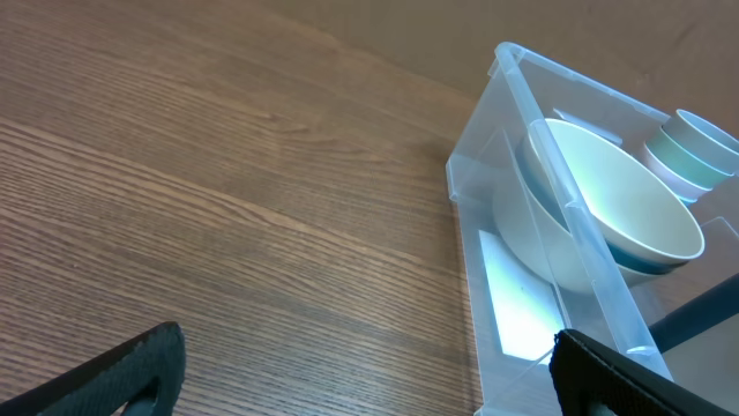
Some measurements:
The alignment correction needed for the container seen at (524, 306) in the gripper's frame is 0.131 meters to the right and 0.142 meters down.
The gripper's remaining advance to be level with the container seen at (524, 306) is 0.179 meters.
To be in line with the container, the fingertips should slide 0.131 meters to the right.
